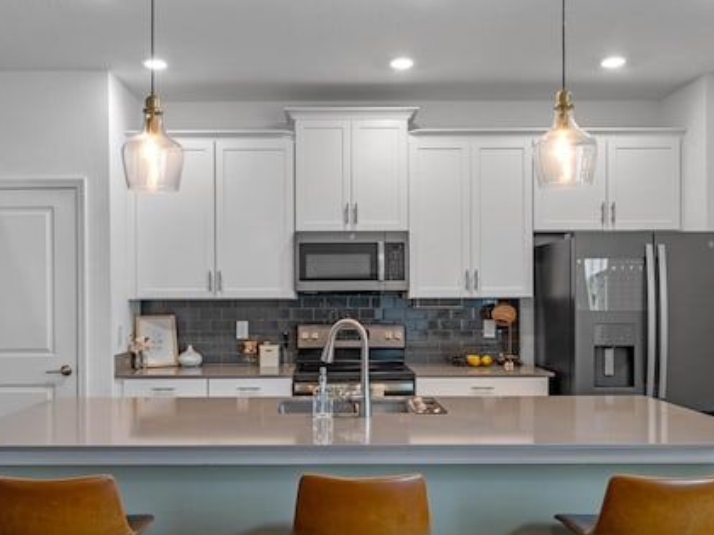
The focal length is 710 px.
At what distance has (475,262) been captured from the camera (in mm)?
4577

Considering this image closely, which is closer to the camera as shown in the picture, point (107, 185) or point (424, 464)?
point (424, 464)

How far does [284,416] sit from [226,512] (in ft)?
1.40

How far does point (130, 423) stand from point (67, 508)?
0.55m

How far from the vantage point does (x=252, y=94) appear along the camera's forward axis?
4708mm

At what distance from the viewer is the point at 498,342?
16.1ft

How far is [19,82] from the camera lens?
13.7 feet

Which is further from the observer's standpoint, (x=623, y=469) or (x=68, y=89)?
(x=68, y=89)

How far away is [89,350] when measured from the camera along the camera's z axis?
4.12m

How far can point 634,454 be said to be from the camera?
2.35 metres

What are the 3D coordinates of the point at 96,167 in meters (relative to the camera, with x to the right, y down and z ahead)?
(-1.55, -0.59, 4.16)

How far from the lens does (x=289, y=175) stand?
4549 mm

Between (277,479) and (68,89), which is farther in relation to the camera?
(68,89)

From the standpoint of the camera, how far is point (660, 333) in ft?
13.2

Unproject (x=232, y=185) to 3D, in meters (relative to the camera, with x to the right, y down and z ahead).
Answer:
(-0.80, -0.52, 4.54)

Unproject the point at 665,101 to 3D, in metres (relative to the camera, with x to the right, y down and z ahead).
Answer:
(2.09, -1.13, 4.94)

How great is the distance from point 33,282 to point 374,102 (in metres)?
2.48

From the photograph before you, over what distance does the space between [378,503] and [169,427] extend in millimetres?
869

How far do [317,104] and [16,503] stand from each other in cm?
340

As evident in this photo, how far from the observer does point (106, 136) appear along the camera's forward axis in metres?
4.16

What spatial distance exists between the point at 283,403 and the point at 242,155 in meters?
2.06
